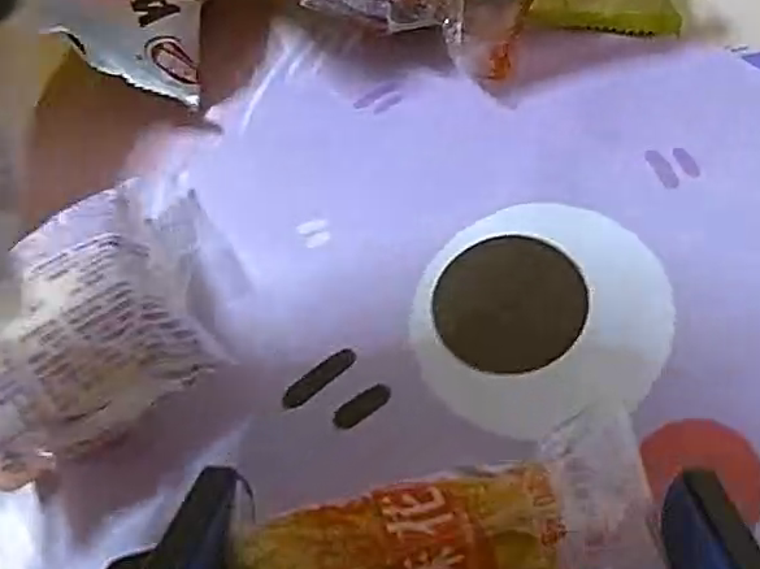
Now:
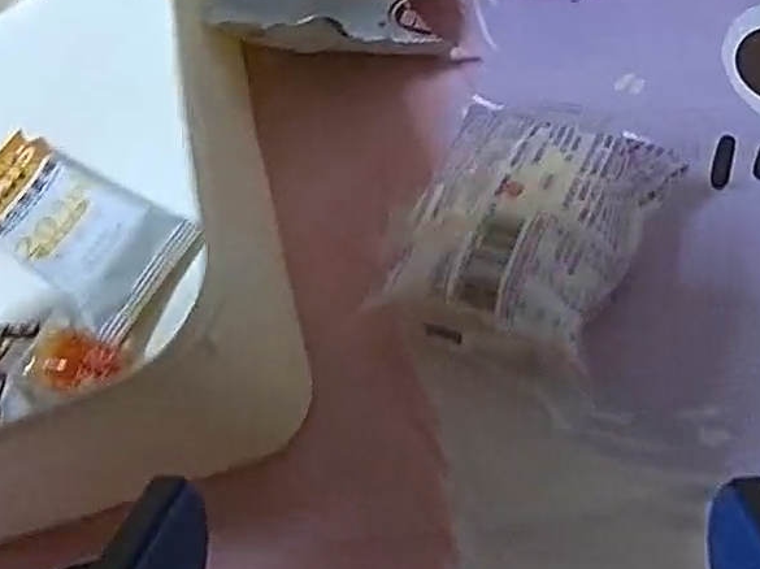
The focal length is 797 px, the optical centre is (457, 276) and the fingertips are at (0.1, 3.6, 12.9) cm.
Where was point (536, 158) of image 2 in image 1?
[55, 275]
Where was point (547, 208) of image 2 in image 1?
[8, 333]
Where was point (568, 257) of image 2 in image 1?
[3, 390]
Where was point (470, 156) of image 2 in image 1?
[30, 243]
